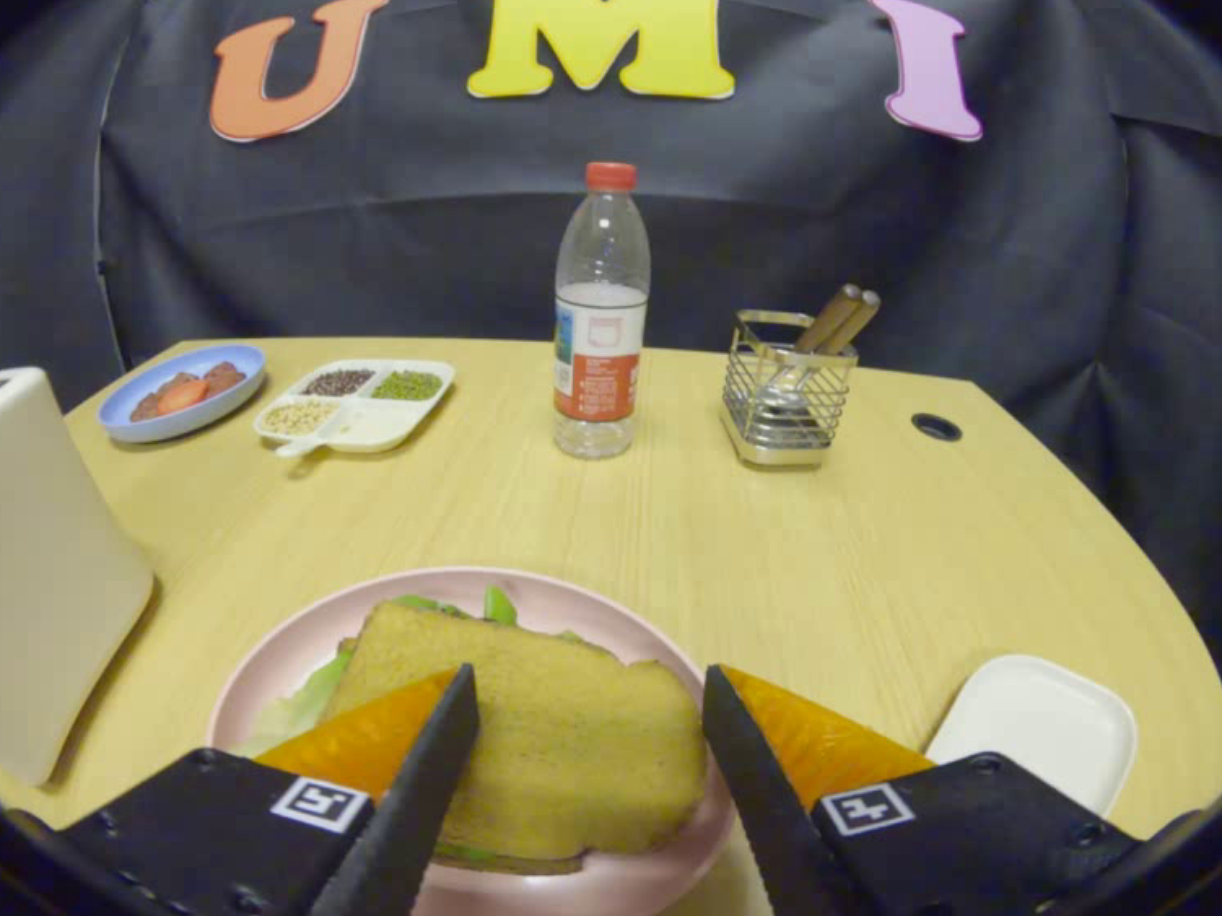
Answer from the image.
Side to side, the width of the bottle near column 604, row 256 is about 5.8 centimeters.
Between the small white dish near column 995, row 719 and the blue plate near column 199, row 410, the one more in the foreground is the small white dish.
